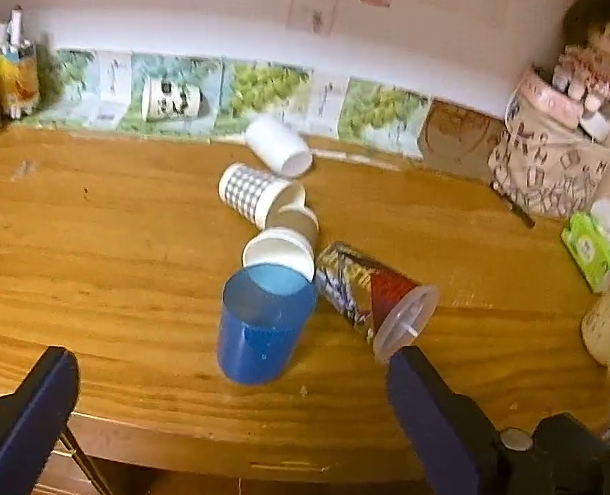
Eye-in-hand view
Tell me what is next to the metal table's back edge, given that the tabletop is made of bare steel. The tabletop looks like wood, not steel; a strip of printed pictures runs along its back edge.
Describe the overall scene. Several cups are scattered on a wooden tabletop, most of them lying on their sides, with one blue cup upright near the front. A strip of printed pictures showing green fruit runs along the back by a pale wall. A patterned bag and a doll-like figure are at the right, and two dark gripper fingers show at the bottom.
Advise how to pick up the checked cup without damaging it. Grip it gently around its sides with light, even pressure so that it doesn't get crushed.
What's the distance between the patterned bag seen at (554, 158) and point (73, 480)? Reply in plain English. The segment joining the patterned bag seen at (554, 158) and point (73, 480) has a length of 92.8 centimetres.
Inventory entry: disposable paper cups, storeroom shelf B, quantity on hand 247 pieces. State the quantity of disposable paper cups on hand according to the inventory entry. The inventory entry lists 247 pieces on hand.
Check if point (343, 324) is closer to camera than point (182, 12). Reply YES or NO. YES
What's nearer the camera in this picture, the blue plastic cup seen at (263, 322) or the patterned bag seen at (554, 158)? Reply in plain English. Comparing how far the blue plastic cup seen at (263, 322) and the patterned bag seen at (554, 158) are from the camera, the nearer is the blue plastic cup.
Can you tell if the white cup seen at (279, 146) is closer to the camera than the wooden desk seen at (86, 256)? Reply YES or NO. NO
